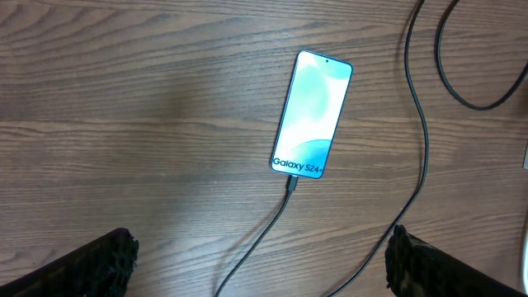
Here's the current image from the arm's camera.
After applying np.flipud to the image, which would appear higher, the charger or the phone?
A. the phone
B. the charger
B.
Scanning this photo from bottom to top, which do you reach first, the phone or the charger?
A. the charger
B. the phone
A.
